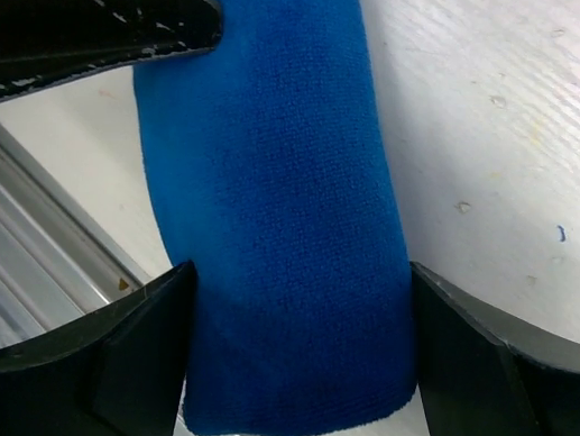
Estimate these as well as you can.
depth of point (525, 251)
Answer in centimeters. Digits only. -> 14.1
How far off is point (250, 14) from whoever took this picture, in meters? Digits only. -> 0.120
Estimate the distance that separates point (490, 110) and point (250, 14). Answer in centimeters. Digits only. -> 8.1
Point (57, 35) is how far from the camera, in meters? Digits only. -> 0.102
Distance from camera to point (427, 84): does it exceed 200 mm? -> Nope
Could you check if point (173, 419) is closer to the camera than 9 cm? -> Nope
